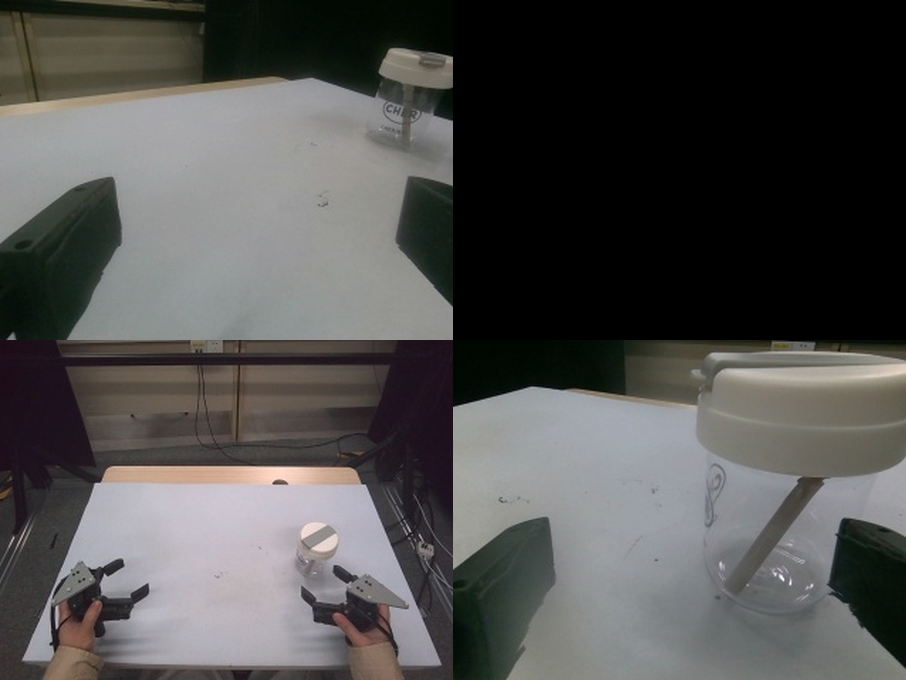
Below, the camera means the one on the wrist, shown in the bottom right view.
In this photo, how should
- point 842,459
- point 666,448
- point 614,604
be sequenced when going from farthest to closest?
1. point 666,448
2. point 614,604
3. point 842,459

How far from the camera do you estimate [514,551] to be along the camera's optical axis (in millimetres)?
67

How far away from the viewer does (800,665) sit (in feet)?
0.485

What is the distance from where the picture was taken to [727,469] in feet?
0.450

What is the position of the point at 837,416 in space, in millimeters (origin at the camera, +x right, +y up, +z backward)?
(51, 30, -103)

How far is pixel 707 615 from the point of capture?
17.0cm

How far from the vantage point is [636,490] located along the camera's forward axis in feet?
0.933

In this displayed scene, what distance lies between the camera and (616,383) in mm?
1482

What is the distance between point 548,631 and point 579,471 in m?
0.194

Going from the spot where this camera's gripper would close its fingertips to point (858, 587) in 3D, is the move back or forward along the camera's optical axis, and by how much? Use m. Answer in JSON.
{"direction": "back", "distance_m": 0.031}

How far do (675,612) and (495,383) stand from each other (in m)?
1.073

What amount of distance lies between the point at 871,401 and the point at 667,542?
0.152 metres

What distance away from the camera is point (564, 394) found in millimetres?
603

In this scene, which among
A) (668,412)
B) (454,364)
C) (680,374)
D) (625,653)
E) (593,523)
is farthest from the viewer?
(680,374)

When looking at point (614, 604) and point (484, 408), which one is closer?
point (614, 604)

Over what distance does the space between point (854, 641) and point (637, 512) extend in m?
0.168

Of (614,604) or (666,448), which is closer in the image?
(614,604)

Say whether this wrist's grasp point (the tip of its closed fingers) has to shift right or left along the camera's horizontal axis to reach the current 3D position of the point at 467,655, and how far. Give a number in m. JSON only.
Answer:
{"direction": "left", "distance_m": 0.042}

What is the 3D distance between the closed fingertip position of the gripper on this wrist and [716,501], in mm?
45

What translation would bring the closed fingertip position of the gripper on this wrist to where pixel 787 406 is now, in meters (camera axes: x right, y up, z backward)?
(0.033, 0.041, 0.009)

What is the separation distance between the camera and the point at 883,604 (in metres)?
0.076

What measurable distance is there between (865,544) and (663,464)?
27.1 cm

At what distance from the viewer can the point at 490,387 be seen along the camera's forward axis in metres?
0.933

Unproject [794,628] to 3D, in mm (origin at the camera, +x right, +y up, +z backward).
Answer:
(61, -62, -165)

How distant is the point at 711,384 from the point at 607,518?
0.506ft

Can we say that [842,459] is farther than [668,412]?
No

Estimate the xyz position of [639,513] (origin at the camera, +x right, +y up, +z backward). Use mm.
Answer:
(-33, -3, -253)
